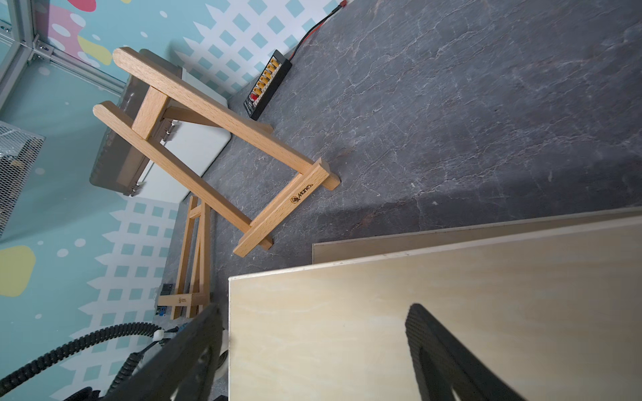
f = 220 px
(1) The spot at [265, 345] and the spot at [89, 70]: how much farther off is the second one in centimetres?
Solution: around 44.1 cm
(2) How far away does the spot at [207, 292] sit from the point where this was shot in centimetres?
Solution: around 47.1 cm
(3) Distance between the spot at [579, 89] and the spot at [265, 345] please
Give it in centimetres.
Solution: around 35.0 cm
(4) Let me know the depth of the spot at [579, 89]. Give it in centimetres.
Solution: around 19.0 cm
(5) Compute the depth of the spot at [479, 223] in camera coordinates. Give it in centimetres.
Solution: around 21.1 cm
